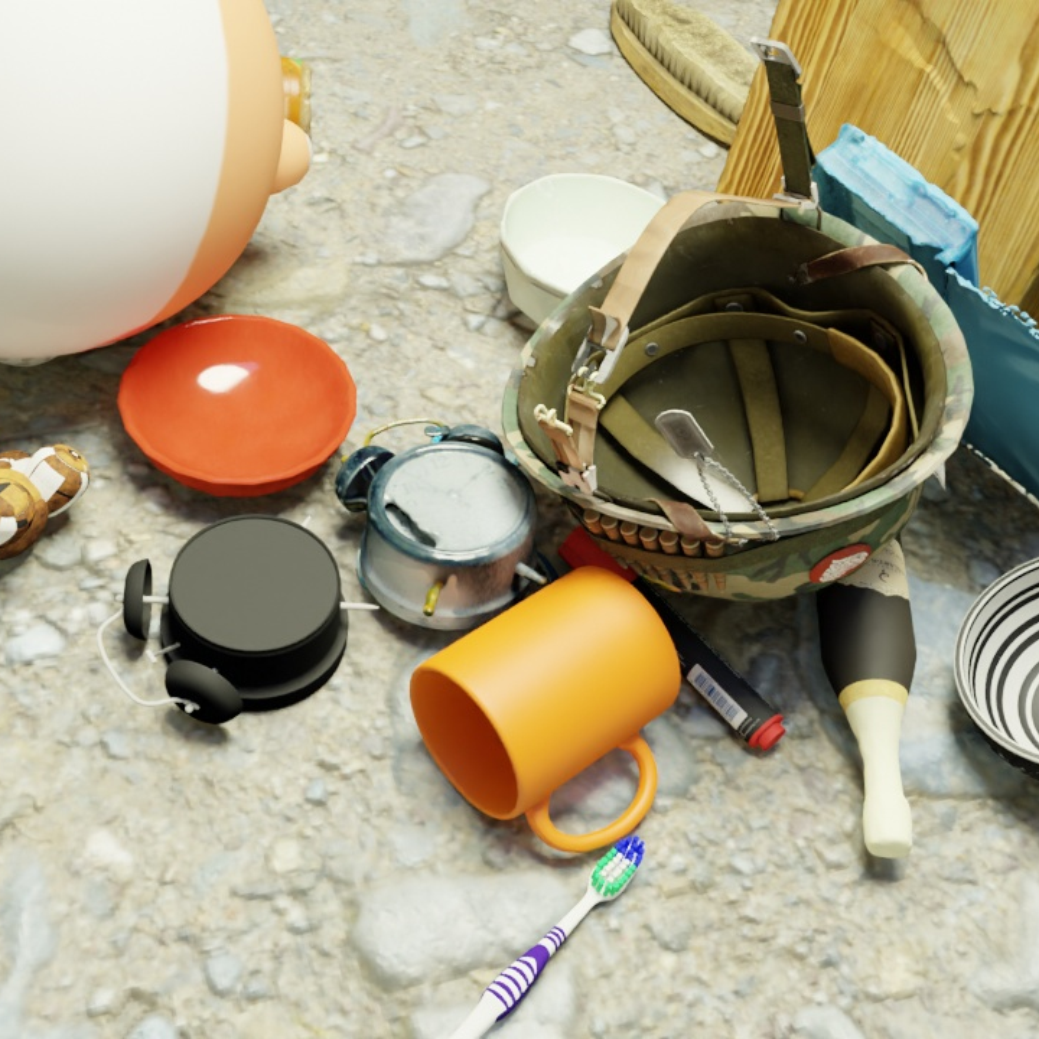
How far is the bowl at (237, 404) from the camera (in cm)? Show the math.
Edges: (116, 401), (357, 401)
Real span: about 12.7 cm
Apparent span = 357 - 116 = 241 px
Focal length: about 1320 px
Depth = focal length * real span / apparent span = 1320 * 12.7 / 241 = 69.6 cm
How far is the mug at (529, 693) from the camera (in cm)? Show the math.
Edges: (440, 771), (668, 630)
Real span: about 12.0 cm
Apparent span = sqrt((668 - 440)^2 + (771 - 630)^2) = 268 px
Depth = focal length * real span / apparent span = 1320 * 12.0 / 268 = 59.1 cm
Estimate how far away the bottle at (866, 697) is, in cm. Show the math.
Edges: (868, 558), (903, 858)
Real span: about 14.7 cm
Apparent span = sqrt((903 - 868)^2 + (858 - 558)^2) = 302 px
Depth = focal length * real span / apparent span = 1320 * 14.7 / 302 = 64.3 cm
